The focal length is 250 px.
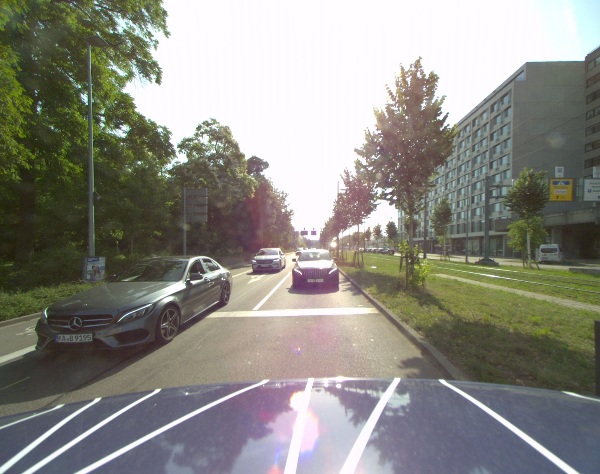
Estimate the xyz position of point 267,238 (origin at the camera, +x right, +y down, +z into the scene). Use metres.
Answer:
(-5.23, 0.32, 42.56)

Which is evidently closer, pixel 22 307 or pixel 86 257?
pixel 22 307

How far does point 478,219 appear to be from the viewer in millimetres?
53088

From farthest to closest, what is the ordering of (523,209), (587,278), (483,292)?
1. (523,209)
2. (587,278)
3. (483,292)

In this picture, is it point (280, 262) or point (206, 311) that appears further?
point (280, 262)

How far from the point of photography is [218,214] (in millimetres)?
29878

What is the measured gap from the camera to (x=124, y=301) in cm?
430

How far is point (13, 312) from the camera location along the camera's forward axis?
20.2 ft

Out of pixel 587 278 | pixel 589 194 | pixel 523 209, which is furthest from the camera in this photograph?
pixel 589 194

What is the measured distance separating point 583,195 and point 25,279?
113 ft

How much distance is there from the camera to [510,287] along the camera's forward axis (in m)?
9.90

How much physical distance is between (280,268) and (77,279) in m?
10.0

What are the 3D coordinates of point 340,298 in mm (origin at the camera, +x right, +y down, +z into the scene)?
(1346, 2039, 8244)

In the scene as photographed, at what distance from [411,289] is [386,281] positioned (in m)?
3.74

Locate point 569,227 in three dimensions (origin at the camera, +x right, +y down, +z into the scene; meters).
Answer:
(39.47, -1.42, 35.65)

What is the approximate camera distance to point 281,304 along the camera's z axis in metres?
7.50

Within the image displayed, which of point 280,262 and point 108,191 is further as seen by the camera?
point 280,262

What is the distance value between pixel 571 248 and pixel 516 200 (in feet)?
123

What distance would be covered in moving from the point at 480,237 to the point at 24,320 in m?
67.1

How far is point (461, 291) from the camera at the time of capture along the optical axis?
28.0ft

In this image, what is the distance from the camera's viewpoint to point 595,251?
34685 millimetres

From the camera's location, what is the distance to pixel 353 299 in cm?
801

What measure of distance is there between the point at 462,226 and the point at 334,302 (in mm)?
63664
